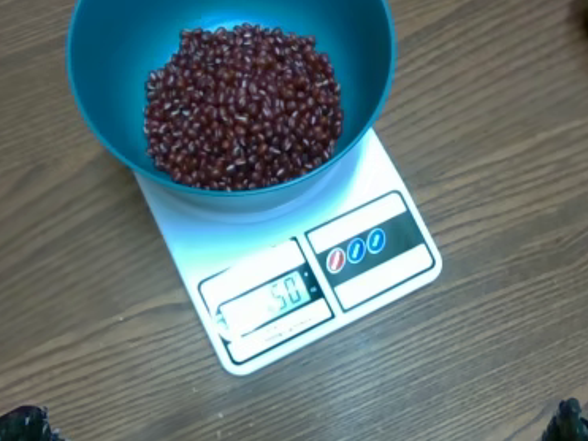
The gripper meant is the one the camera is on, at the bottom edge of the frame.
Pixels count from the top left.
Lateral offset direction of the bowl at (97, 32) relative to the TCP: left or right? left
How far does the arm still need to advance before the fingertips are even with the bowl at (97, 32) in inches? 9.0
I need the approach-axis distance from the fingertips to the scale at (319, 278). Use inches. 8.2
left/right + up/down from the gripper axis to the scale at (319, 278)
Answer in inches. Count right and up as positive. 0.4, -3.2
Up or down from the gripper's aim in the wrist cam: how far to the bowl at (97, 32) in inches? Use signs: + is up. 2.3
